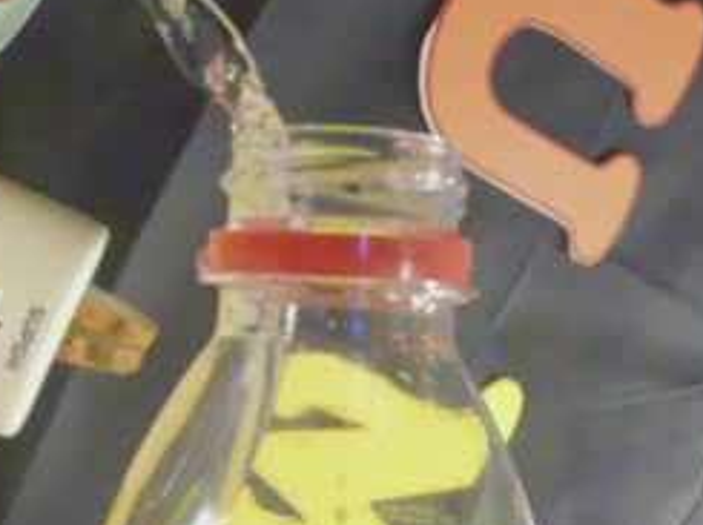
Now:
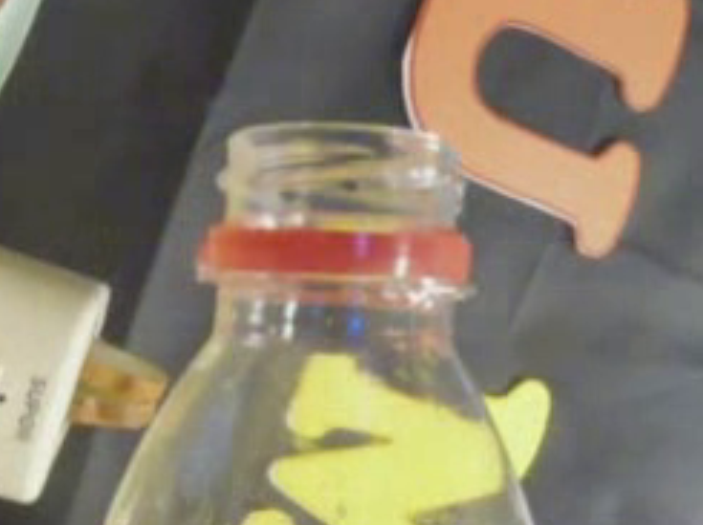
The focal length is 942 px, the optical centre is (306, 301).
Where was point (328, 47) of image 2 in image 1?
[349, 26]
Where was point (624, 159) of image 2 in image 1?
[625, 171]
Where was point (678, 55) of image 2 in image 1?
[691, 77]
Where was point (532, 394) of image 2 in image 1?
[506, 394]
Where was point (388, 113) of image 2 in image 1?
[400, 105]
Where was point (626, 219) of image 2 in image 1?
[620, 231]
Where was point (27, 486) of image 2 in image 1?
[8, 419]
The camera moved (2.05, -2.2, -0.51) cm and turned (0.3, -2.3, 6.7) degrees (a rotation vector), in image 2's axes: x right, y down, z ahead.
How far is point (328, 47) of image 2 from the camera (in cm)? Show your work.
Match in image 1: (349, 26)
Lens distortion: too large to triangulate
Depth by eye ≈ 83.4 cm
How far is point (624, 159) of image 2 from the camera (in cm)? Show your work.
Match in image 1: (625, 171)
Lens distortion: too large to triangulate
Depth by eye ≈ 94.8 cm
